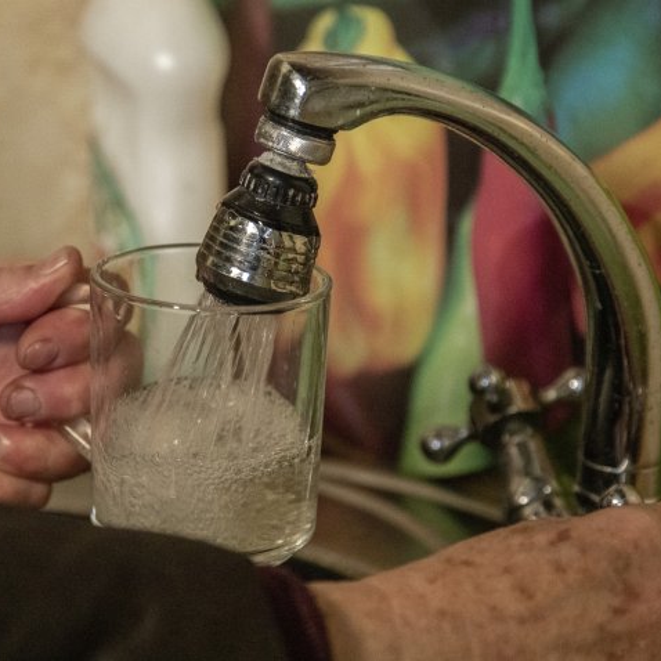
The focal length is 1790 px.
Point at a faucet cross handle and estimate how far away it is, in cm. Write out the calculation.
Location: (512, 437)
Edge pixels: (487, 367), (540, 517)
Apparent span = √((540 − 487)² + (517 − 367)²) = 159 px
Physical span ≈ 6.1 cm
Distance from the camera = focal length × physical span / apparent span = 1790 × 6.1 / 159 = 68.7 cm
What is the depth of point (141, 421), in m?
0.599
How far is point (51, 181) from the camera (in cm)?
77.6
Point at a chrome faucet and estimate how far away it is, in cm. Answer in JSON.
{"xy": [563, 181], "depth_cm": 57.5}
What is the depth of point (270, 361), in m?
0.589
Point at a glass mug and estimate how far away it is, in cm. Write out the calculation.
Location: (203, 405)
Edge pixels: (145, 248), (262, 563)
Apparent span = √((262 − 145)² + (563 − 248)²) = 336 px
Physical span ≈ 11.2 cm
Distance from the camera = focal length × physical span / apparent span = 1790 × 11.2 / 336 = 59.7 cm
